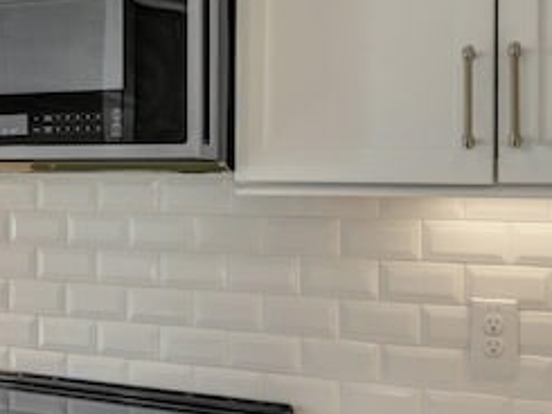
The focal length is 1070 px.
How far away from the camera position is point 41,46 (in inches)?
70.0

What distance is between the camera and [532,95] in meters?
1.55

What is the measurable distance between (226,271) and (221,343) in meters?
0.14

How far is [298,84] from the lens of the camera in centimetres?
168

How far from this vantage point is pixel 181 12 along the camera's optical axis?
5.50 ft

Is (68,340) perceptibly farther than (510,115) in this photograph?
Yes

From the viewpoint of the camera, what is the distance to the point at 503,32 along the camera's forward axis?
5.11ft

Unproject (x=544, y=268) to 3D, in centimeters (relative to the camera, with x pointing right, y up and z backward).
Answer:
(43, -10, -184)

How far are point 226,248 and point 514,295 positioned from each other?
0.53m

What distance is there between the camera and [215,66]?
169 cm

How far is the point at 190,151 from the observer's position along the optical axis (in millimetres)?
1665

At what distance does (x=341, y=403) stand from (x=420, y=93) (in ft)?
2.12

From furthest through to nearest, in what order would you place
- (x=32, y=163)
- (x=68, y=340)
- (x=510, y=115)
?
1. (x=68, y=340)
2. (x=32, y=163)
3. (x=510, y=115)

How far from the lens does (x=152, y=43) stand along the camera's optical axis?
170cm

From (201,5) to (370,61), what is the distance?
0.90 feet

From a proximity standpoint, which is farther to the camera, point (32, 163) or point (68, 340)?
point (68, 340)

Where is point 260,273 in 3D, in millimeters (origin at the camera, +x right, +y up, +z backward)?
(-32, -124, -2022)

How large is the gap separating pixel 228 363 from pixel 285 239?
0.87 ft

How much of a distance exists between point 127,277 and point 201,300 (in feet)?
0.56

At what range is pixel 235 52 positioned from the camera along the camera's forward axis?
172 cm

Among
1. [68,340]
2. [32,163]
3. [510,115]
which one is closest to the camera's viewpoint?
[510,115]

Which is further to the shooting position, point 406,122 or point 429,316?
point 429,316

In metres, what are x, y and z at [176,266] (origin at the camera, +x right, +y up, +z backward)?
(-0.19, -0.12, -2.09)
